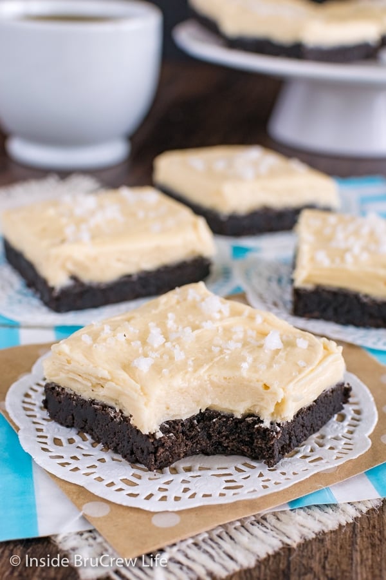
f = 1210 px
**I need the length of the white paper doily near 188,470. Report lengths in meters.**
0.095 m

